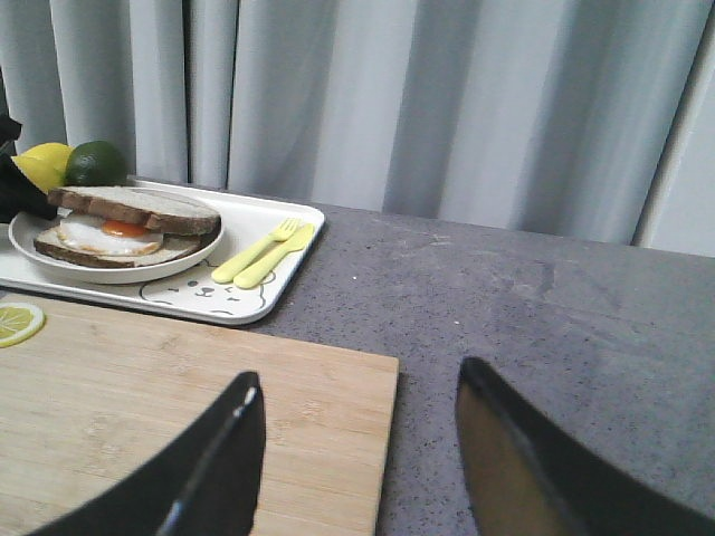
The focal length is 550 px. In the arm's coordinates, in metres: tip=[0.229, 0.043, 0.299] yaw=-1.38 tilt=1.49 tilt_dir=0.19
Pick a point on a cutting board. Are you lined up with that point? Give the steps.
Cutting board: pixel (107, 384)
Where the gripper would land if lowered straight down: below the image
Offset right in the image ≈ -0.163 m
Offset up in the image ≈ 0.206 m
Image right, in the arm's axes = (cos(yaw), sin(yaw)) = (cos(-1.38), sin(-1.38)) = (0.190, -0.982)
Image up, in the arm's axes = (-sin(yaw), cos(yaw)) = (0.982, 0.190)
Move = offset right × image right + offset up × image up = -0.163 × (0.190, -0.982) + 0.206 × (0.982, 0.190) = (0.171, 0.199) m
Target = tip + move = (0.229, 0.043) + (0.171, 0.199) = (0.400, 0.242) m
Length of the move = √(0.171² + 0.199²) = 0.262 m
Lined up (within 0.02 m)? 0.262 ≥ 0.02, so no
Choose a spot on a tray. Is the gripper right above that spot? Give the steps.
Tray: pixel (187, 295)
Where the gripper would land if lowered straight down: below the image
Offset right in the image ≈ -0.152 m
Offset up in the image ≈ 0.348 m
Image right, in the arm's axes = (cos(yaw), sin(yaw)) = (cos(-1.38), sin(-1.38)) = (0.190, -0.982)
Image up, in the arm's axes = (-sin(yaw), cos(yaw)) = (0.982, 0.190)
Move = offset right × image right + offset up × image up = -0.152 × (0.190, -0.982) + 0.348 × (0.982, 0.190) = (0.313, 0.215) m
Target = tip + move = (0.229, 0.043) + (0.313, 0.215) = (0.542, 0.258) m
Length of the move = √(0.313² + 0.215²) = 0.380 m
Lined up (within 0.02 m)? 0.380 ≥ 0.02, so no
